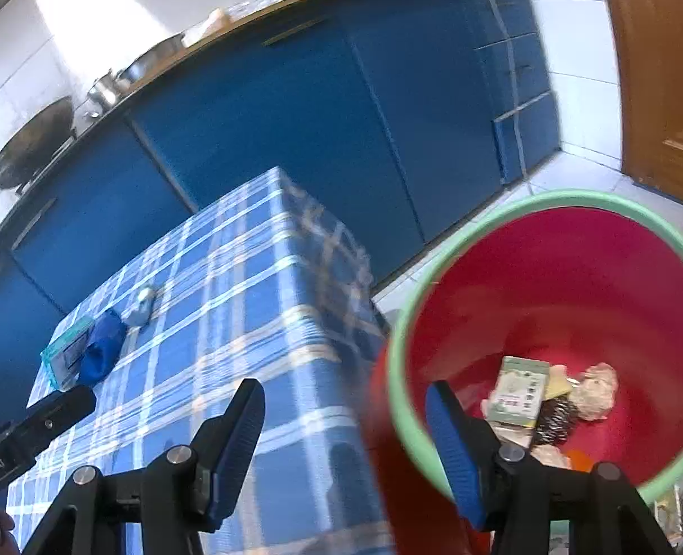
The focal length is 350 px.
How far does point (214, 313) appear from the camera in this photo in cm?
29.0

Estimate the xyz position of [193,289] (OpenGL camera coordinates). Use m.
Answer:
(-0.156, -0.011, -0.342)

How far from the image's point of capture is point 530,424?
0.301m

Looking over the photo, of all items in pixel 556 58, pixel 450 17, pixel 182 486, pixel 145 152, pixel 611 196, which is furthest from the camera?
pixel 556 58

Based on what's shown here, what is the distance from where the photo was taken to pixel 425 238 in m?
1.003

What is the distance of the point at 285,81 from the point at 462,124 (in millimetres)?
525

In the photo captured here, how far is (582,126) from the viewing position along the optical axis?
38.50 inches

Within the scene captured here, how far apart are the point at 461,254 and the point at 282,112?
543 mm

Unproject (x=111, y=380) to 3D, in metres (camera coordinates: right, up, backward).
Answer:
(-0.249, -0.106, -0.300)

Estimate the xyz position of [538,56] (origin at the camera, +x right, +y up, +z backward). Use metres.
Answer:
(0.675, 0.787, -0.878)

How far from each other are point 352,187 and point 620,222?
25.94 inches

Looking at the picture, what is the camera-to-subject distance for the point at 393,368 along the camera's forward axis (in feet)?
0.710

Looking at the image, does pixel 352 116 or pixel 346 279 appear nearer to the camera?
pixel 346 279

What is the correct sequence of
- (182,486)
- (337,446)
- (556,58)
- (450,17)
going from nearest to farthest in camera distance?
(182,486) → (337,446) → (450,17) → (556,58)

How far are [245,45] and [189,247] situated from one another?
432 mm

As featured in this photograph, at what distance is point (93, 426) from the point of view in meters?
0.261

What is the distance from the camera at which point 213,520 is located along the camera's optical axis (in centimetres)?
6.0

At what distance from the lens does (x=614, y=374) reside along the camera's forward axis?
0.298 metres

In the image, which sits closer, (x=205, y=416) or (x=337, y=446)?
(x=337, y=446)

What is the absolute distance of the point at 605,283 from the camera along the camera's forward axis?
0.835 ft

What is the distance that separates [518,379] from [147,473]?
378 mm

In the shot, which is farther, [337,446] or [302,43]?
[302,43]

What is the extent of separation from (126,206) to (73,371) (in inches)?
15.37
